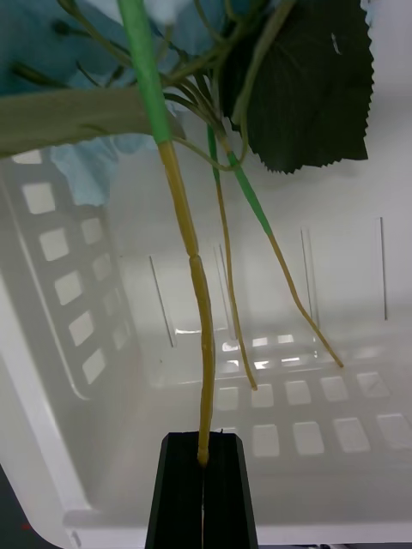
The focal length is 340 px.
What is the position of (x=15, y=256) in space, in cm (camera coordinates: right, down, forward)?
(-8.8, -0.8, 15.6)

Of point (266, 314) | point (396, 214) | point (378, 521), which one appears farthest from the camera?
point (266, 314)

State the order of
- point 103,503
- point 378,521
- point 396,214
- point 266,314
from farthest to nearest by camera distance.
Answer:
1. point 266,314
2. point 396,214
3. point 103,503
4. point 378,521

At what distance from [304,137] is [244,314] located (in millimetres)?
129

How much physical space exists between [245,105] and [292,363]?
0.18 meters

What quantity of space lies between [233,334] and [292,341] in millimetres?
44

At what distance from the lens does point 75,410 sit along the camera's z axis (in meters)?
0.18

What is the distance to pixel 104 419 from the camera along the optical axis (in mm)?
206

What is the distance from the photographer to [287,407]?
225 millimetres

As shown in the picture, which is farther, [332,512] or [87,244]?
[87,244]

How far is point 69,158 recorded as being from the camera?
0.20m

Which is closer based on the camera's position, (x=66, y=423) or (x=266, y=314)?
(x=66, y=423)

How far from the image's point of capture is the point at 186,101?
0.636ft

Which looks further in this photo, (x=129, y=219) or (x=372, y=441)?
(x=129, y=219)

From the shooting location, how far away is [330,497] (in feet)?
0.54

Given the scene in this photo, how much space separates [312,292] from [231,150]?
0.11 metres

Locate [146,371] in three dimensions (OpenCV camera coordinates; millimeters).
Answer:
(-45, 76, 265)

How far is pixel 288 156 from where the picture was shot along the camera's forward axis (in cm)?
16.6

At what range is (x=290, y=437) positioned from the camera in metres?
0.20

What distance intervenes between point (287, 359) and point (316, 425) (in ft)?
0.18

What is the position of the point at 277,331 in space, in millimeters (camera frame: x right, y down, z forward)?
(54, 42, 248)

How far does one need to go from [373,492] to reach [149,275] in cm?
18.3

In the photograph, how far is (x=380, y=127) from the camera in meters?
0.20
